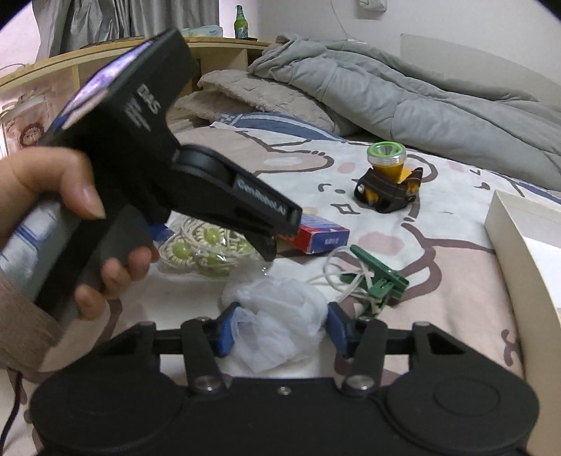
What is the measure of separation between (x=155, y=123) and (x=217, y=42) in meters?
0.915

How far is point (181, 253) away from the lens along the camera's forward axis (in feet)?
0.676

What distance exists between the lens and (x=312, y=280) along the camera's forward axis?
0.661 feet

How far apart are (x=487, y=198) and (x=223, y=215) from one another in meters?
0.404

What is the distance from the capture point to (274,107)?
0.585 m

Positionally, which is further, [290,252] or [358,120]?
[358,120]

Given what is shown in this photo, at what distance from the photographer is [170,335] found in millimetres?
82

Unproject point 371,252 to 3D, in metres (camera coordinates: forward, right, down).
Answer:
(0.234, 0.079, 0.008)

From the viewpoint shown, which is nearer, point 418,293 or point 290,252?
point 418,293

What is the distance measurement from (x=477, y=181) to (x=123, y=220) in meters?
0.484

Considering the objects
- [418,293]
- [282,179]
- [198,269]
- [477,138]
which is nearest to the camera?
[418,293]

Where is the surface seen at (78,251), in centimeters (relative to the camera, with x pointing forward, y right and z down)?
(8.4, -8.7, 0.3)

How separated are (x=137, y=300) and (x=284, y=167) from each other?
32.3 centimetres

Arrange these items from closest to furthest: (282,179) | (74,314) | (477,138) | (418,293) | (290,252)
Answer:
1. (74,314)
2. (418,293)
3. (290,252)
4. (282,179)
5. (477,138)

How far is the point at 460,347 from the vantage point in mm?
64

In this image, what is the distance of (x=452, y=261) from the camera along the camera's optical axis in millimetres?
215

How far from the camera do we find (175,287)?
0.197 metres

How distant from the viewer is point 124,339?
2.84 inches

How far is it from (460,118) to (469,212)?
41.7 cm

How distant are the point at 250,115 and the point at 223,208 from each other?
56.9cm

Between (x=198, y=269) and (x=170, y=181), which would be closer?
(x=170, y=181)

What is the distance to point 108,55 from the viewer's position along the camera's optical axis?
1.301ft

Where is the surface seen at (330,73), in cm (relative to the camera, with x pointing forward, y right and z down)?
(56.9, 11.4, -44.1)
